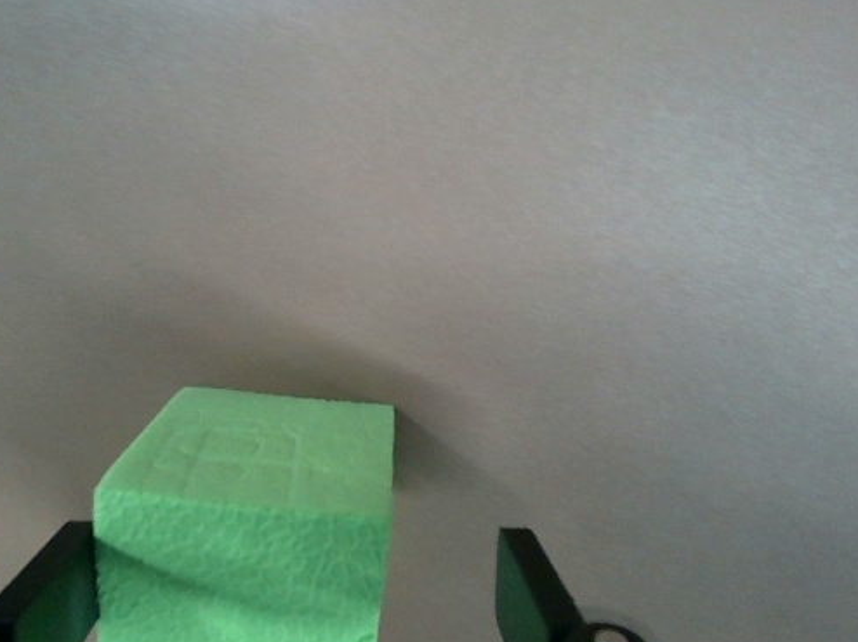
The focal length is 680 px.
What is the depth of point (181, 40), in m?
0.168
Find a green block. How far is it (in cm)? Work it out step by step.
Location: (242, 516)
Opposite edges: (98, 552), (386, 552)
Size in the image = 386 - 98 = 288 px
Physical size: about 5.8 cm
Depth = focal length * physical size / size in the image = 680 * 5.8 / 288 = 13.7 cm
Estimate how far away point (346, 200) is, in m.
0.175
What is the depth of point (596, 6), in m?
0.159
